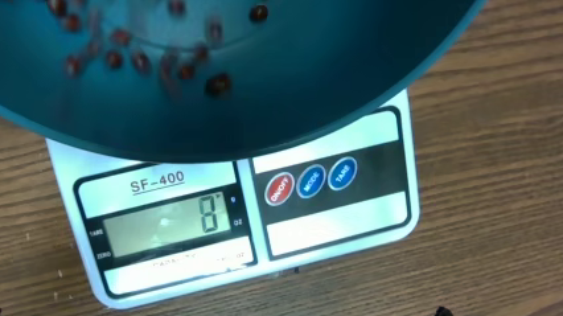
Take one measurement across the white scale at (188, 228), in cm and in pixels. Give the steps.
True size ≈ 15.2 cm
Opposite edges: (72, 226), (415, 179)
Apparent size = √((415 - 72)² + (226 - 179)²) = 346 px
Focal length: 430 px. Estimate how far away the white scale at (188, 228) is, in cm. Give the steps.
Depth = focal length · true size / apparent size = 430 · 15.2 / 346 = 18.9 cm
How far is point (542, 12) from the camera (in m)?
0.208
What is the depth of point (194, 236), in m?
0.188
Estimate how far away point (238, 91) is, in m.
0.160
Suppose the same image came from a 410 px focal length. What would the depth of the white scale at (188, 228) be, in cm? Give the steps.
Depth = focal length · true size / apparent size = 410 · 15.2 / 346 = 18.0 cm
